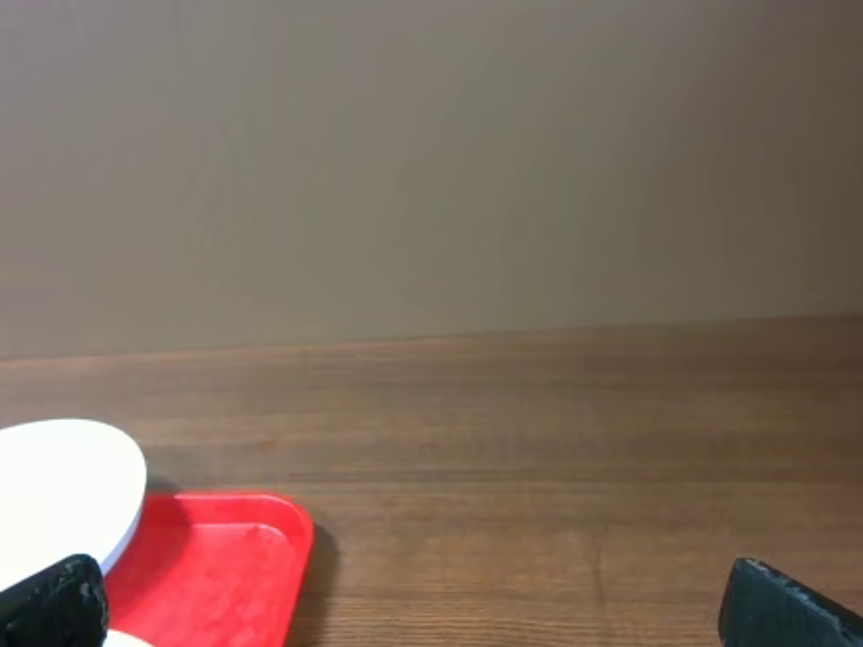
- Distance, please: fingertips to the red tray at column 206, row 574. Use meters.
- 0.298m
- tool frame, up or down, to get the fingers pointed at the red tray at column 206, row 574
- down
